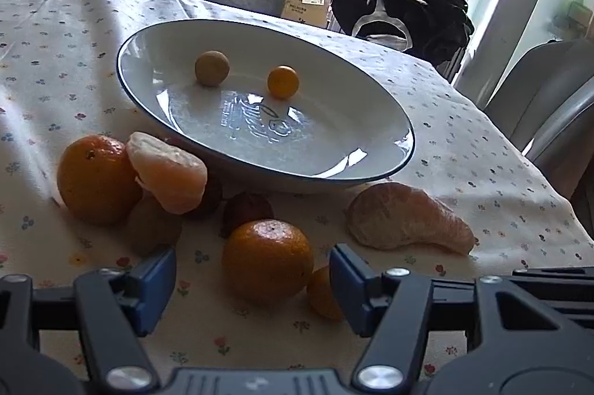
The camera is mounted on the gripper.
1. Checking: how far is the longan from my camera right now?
~32.0 cm
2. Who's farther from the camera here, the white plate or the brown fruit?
the white plate
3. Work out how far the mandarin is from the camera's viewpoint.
~17.1 cm
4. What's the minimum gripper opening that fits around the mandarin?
~3.9 cm
